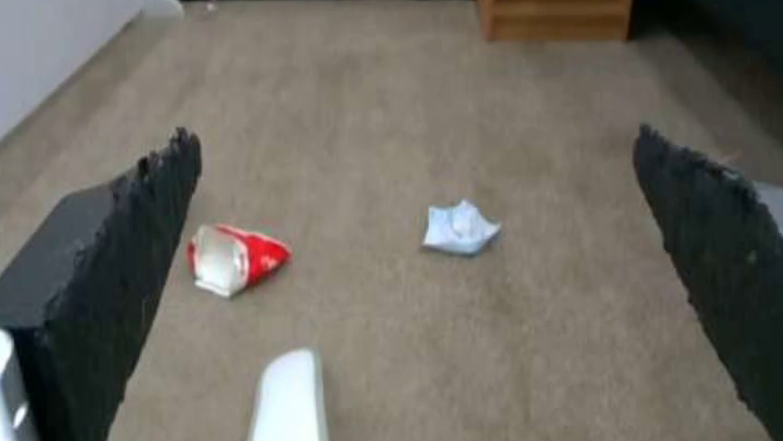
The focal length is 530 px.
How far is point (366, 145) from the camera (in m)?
1.148
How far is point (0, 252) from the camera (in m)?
0.907
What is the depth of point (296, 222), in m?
0.960
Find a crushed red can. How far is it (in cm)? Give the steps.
Position in the image: (231, 259)
Opposite edges: (188, 251), (271, 272)
Apparent size = sqrt((271 - 188)^2 + (272 - 251)^2) = 86 px
Actual size ≈ 14.0 cm
Depth = focal length * actual size / apparent size = 530 * 14.0 / 86 = 86.3 cm
